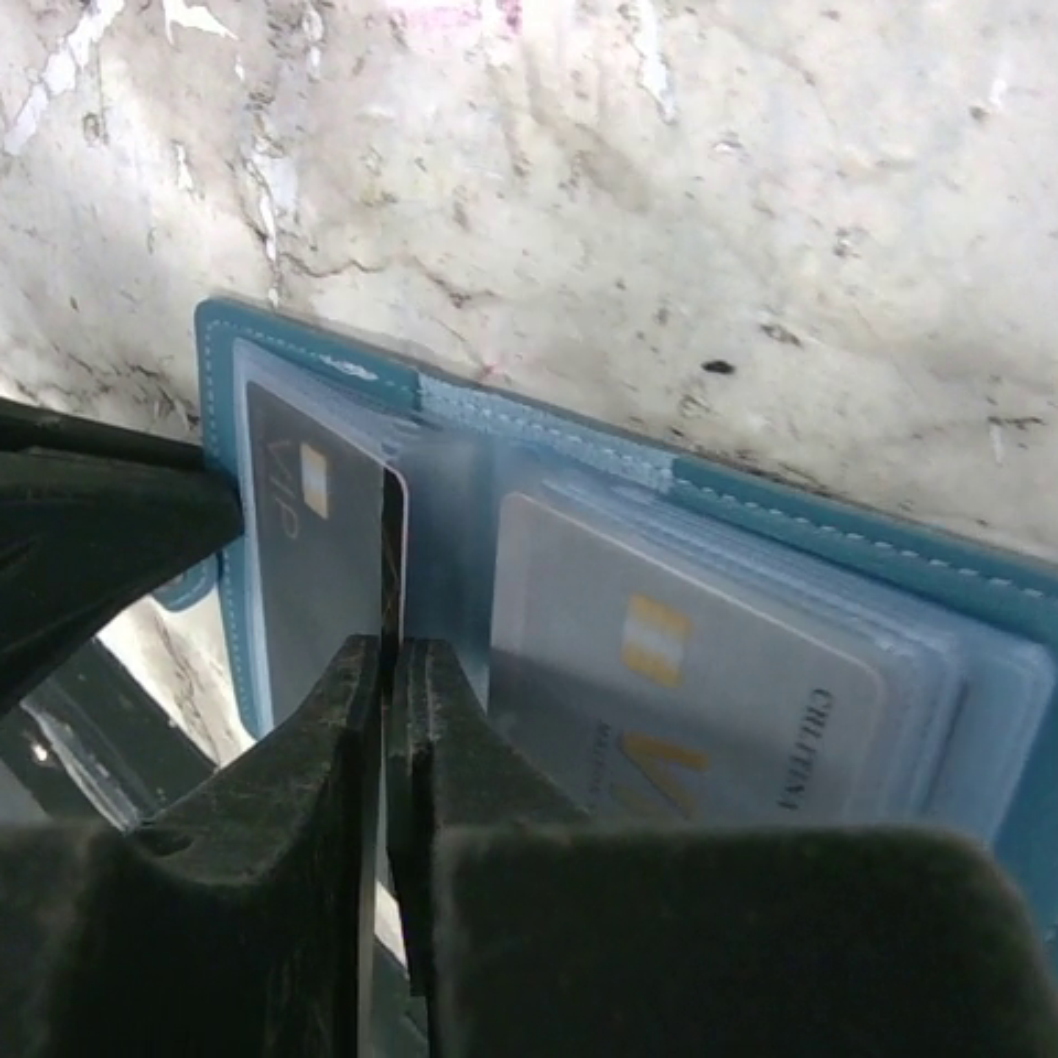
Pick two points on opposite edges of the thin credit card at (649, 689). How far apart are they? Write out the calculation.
Physical size ≈ 5.1 cm
Opposite edges: (495, 624), (858, 778)
Apparent size = sqrt((858 - 495)^2 + (778 - 624)^2) = 394 px
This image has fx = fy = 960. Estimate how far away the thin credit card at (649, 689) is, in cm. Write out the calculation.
Depth = focal length * physical size / apparent size = 960 * 5.1 / 394 = 12.4 cm
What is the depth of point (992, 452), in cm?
9.7
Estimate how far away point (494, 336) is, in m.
0.136
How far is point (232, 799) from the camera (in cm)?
8.4
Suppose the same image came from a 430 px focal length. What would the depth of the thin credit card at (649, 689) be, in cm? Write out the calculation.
Depth = focal length * physical size / apparent size = 430 * 5.1 / 394 = 5.6 cm
